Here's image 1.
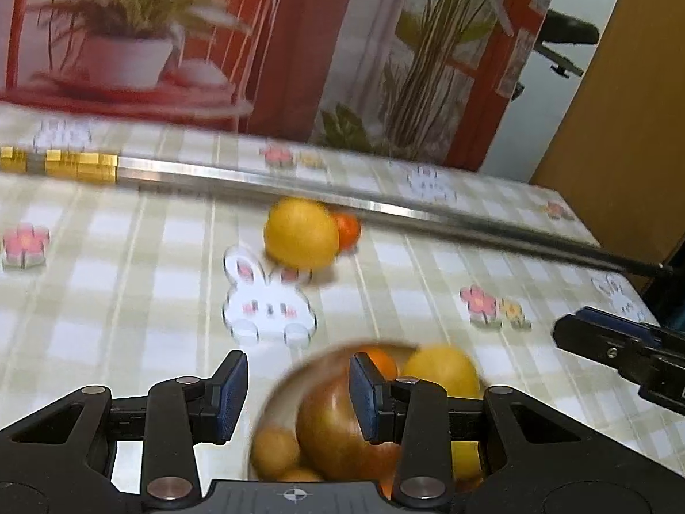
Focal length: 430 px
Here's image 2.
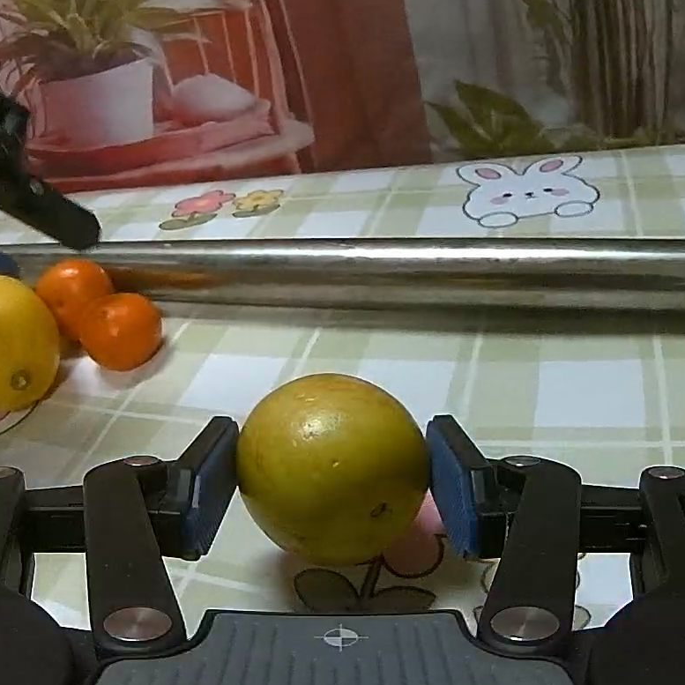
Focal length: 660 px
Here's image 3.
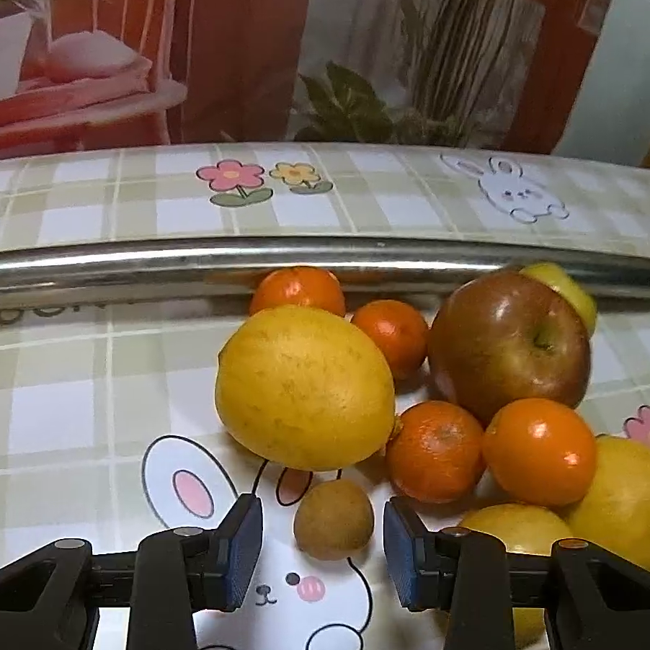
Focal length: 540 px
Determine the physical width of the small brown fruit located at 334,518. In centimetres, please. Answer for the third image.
Width-wise, the small brown fruit located at 334,518 comes in at 2.6cm.
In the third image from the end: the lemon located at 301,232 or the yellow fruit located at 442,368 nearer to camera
Between the yellow fruit located at 442,368 and the lemon located at 301,232, the nearer to the camera turns out to be the yellow fruit.
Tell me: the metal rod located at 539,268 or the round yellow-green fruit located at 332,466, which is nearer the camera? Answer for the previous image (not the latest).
Of the metal rod located at 539,268 and the round yellow-green fruit located at 332,466, the camera is closer to the round yellow-green fruit.
